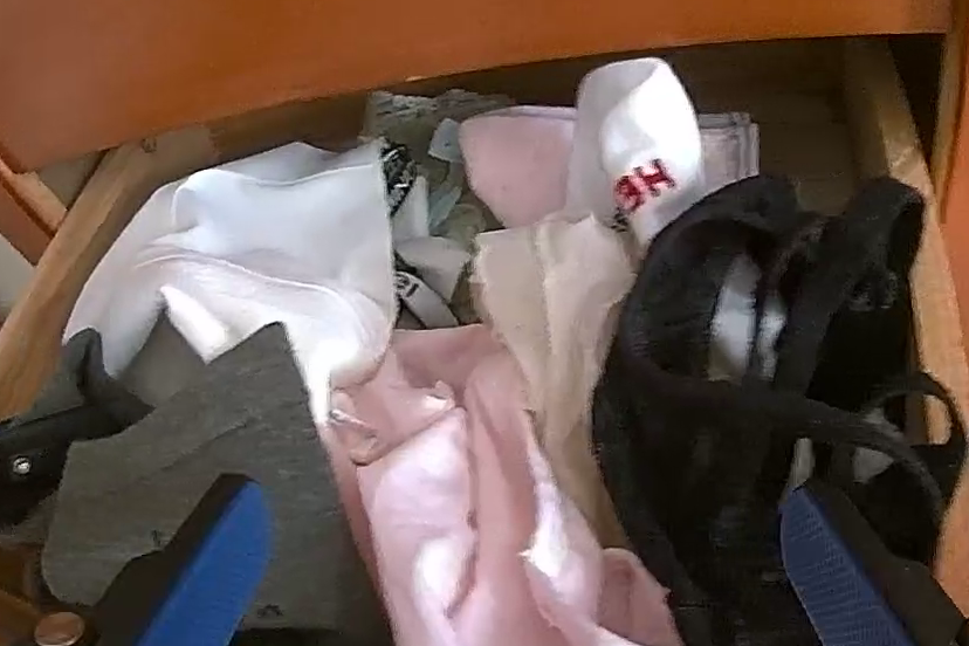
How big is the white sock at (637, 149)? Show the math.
Actual span ≈ 4.7 cm
Edge pixels: (634, 236), (641, 58)
Span in pixels = √((641 - 634)² + (236 - 58)²) = 178 px
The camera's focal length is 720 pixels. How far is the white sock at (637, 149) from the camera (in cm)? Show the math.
Distance = focal length × actual span / span in pixels = 720 × 4.7 / 178 = 19.0 cm
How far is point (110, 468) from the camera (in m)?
0.15
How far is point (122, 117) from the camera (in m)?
0.24
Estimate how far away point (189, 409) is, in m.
0.15
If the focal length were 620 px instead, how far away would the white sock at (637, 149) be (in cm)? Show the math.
Distance = focal length × actual span / span in pixels = 620 × 4.7 / 178 = 16.4 cm
